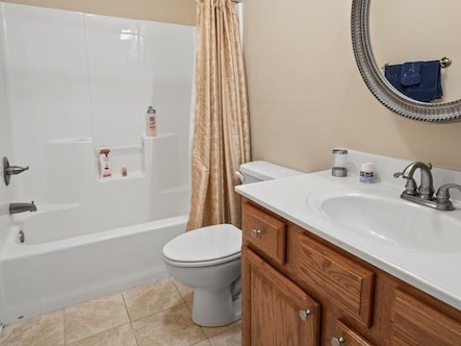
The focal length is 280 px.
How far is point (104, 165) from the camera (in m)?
2.266
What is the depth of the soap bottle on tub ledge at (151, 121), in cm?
240.6
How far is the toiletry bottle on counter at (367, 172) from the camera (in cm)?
117.2
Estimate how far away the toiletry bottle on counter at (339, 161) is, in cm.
126.8
